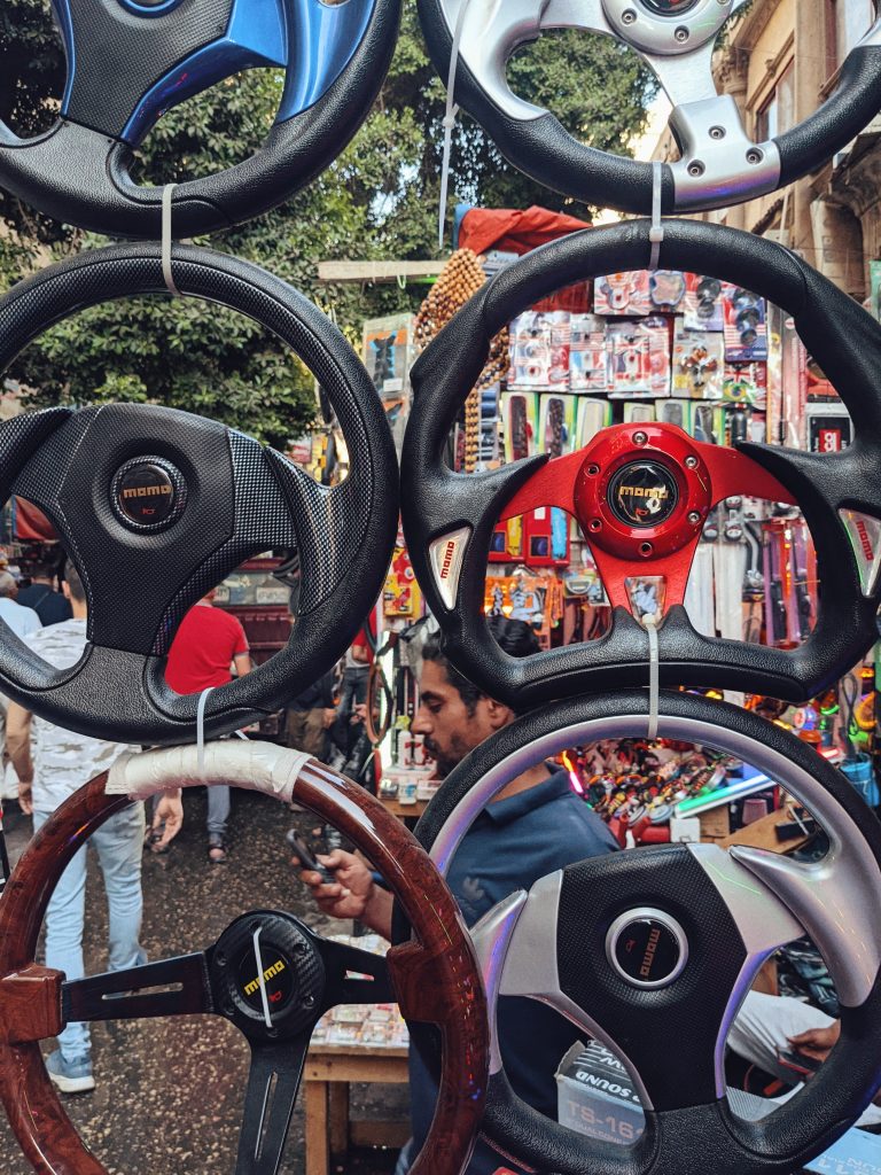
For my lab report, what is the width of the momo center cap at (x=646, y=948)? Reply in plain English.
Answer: Maybe 6.3 centimetres.
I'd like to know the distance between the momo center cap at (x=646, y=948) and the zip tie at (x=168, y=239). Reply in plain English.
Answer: Estimated: 64.4 centimetres.
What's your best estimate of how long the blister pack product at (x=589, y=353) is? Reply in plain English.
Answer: around 14.0 centimetres
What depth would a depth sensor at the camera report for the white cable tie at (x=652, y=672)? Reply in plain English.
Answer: 98.8 centimetres, roughly.
